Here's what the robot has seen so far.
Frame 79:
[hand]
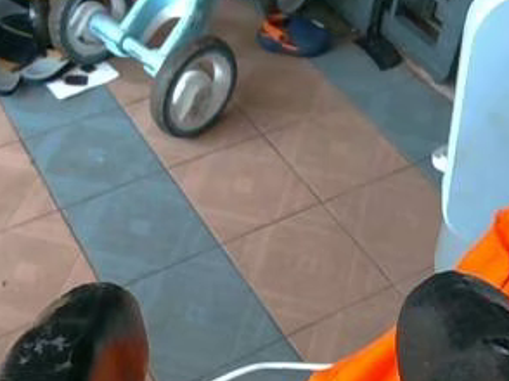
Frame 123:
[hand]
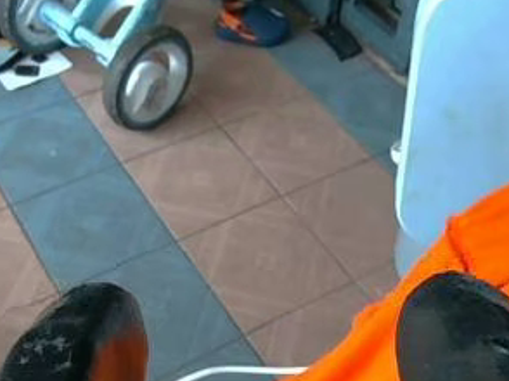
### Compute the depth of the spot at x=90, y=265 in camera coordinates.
99.7 centimeters

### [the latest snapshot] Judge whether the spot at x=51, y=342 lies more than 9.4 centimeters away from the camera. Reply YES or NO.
NO

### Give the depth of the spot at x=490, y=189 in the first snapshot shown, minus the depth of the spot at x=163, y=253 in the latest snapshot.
-58.8 centimeters

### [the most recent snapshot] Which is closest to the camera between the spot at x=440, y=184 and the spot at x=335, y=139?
The spot at x=440, y=184

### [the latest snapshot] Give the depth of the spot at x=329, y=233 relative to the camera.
106.8 centimeters

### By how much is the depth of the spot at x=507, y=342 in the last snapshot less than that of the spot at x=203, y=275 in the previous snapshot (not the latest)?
95.3 centimeters

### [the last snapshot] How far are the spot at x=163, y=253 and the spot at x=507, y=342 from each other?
96.3 centimeters

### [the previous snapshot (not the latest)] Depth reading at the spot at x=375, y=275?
104.2 centimeters

